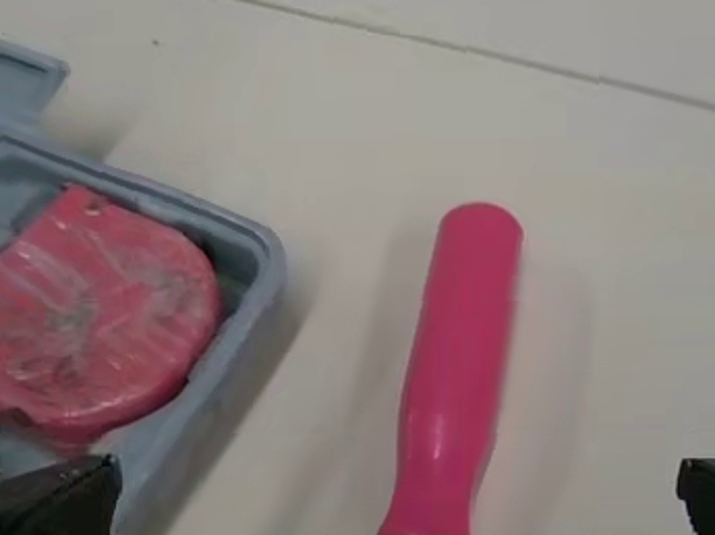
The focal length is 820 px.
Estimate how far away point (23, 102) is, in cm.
21.8
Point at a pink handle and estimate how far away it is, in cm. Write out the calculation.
Position in the image: (461, 349)
Opposite edges: (407, 378), (499, 394)
Apparent span = sqrt((499 - 407)^2 + (394 - 378)^2) = 93 px
True span: about 2.0 cm
Distance from the camera = focal length * true span / apparent span = 820 * 2.0 / 93 = 17.6 cm
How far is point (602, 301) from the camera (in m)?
0.192
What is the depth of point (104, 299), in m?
0.181
